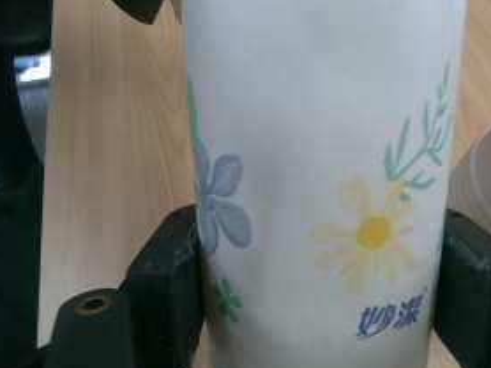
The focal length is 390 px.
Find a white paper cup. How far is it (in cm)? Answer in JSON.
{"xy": [324, 71], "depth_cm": 5.8}
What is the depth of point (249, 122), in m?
0.063
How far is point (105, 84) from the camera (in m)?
0.321
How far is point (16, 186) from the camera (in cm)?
39.4
